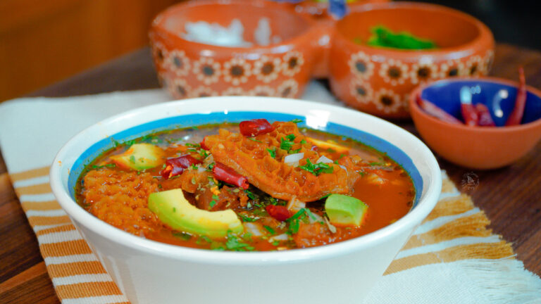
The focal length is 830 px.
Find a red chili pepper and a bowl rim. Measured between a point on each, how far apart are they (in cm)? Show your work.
Red chili pepper: pixel (518, 101), depth ≈ 62.4 cm
Bowl rim: pixel (244, 257), depth ≈ 37.9 cm
Difference in the image plane ≈ 21.7 cm
Depth difference = 62.4 − 37.9 = 24.5 cm
Total distance = √(difference in the image plane² + depth difference²) = √(21.7² + 24.5²) = 32.7 cm
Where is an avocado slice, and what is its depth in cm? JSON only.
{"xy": [192, 215], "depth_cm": 42.3}
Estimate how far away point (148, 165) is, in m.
0.49
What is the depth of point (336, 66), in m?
0.71
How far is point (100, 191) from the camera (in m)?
0.45
